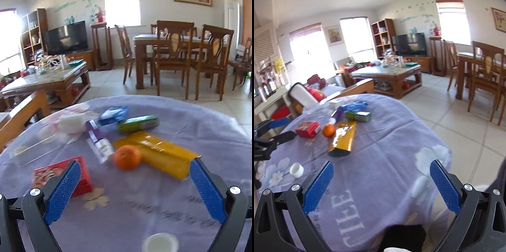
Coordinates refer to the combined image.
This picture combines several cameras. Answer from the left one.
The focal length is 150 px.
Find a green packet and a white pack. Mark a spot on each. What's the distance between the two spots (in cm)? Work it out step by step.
Green packet: at (139, 122), depth ~ 28.7 cm
White pack: at (71, 122), depth ~ 28.2 cm
Gap in the image plane ~ 13.6 cm
Depth gap = 28.7 - 28.2 = 0.5 cm
Total distance = sqrt(gap in the image plane**2 + depth gap**2) = sqrt(13.6**2 + 0.5**2) = 13.6 cm
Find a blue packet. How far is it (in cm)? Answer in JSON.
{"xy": [114, 114], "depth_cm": 31.1}
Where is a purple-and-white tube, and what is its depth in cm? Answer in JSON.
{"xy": [100, 141], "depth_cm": 25.9}
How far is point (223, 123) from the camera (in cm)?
30.0
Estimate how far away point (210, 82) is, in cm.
216.5
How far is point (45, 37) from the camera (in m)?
2.902
